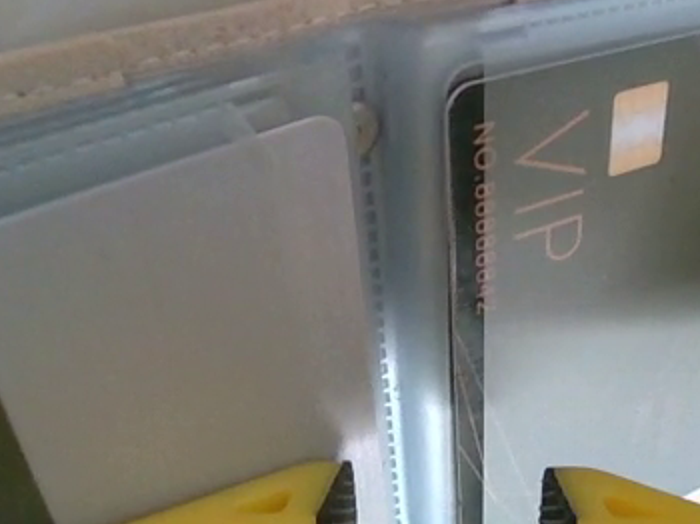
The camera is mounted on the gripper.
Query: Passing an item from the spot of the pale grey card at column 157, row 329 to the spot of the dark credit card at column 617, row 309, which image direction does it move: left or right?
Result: right
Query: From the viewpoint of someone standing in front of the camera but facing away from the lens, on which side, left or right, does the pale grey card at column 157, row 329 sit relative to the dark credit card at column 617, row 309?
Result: left
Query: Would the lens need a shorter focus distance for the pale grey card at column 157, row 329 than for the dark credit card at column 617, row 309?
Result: yes
